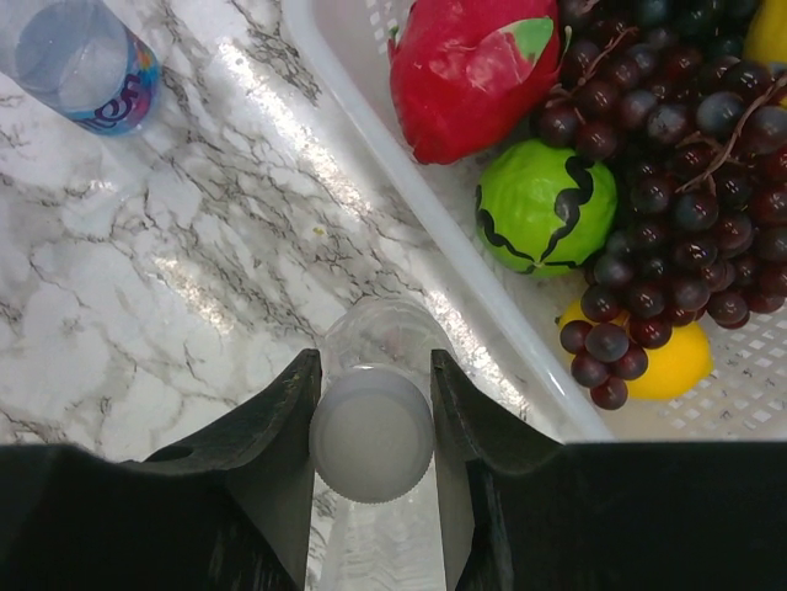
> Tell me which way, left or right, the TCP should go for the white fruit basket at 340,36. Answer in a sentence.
Relative to my fingers, the white fruit basket at 340,36 is on my left.
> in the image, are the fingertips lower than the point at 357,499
No.
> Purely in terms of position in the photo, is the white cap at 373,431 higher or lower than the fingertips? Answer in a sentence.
The white cap at 373,431 is lower in the photo.
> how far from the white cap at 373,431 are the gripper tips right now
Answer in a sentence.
From the fingertips, the distance to the white cap at 373,431 comes to 3.6 centimeters.
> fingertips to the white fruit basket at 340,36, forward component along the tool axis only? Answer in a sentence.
The remaining forward travel before the fingers are even with the white fruit basket at 340,36 is 19.5 centimeters.
